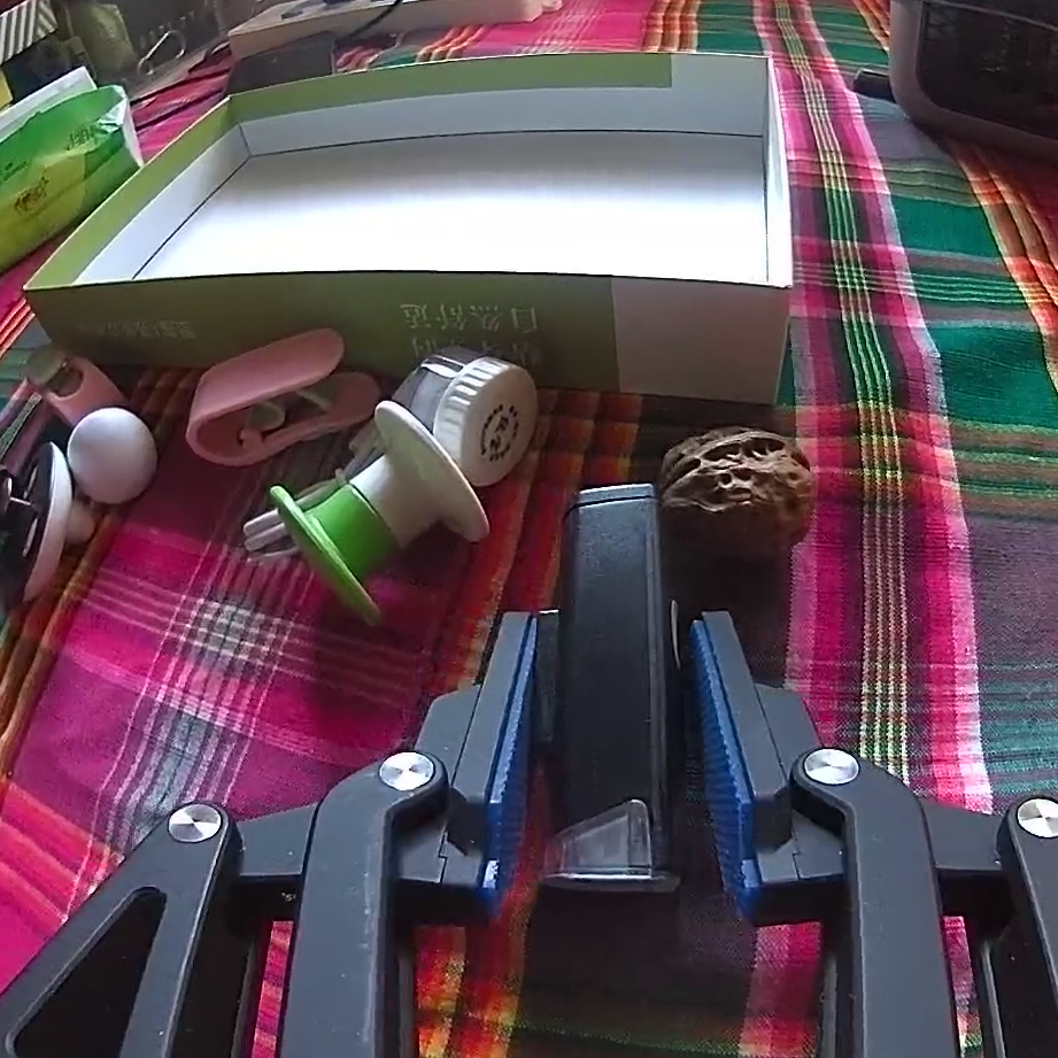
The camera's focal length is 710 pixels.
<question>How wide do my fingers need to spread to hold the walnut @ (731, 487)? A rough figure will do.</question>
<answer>1 inch</answer>
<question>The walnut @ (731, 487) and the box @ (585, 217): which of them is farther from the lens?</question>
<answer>the box</answer>
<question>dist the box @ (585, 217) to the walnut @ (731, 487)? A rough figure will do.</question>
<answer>5 inches</answer>
